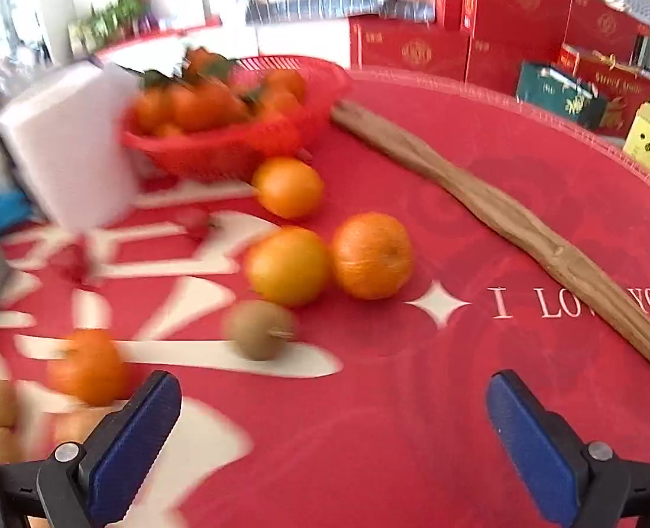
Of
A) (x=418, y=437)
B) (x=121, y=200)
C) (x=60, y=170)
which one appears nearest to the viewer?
(x=418, y=437)

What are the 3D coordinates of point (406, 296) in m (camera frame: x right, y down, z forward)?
(0.039, 0.016, 0.173)

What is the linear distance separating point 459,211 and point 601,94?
1165mm

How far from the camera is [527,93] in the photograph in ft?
3.333

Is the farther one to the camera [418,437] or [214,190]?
[214,190]

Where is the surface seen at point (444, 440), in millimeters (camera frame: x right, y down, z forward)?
(47, 70, 126)

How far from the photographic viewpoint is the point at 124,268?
195 millimetres

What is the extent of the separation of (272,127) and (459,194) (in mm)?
120

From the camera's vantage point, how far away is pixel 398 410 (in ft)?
0.448

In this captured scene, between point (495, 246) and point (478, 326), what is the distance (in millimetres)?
57

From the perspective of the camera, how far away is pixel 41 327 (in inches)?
6.60

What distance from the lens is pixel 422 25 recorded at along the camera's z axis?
1.142 m

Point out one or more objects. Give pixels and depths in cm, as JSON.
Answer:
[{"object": "red basket", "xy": [229, 151], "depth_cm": 20.2}]

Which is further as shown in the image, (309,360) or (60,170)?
(60,170)

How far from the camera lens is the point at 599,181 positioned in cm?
23.6

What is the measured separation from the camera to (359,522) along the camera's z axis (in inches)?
4.24

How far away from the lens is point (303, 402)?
0.462 ft

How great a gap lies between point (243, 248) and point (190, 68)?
0.454 ft
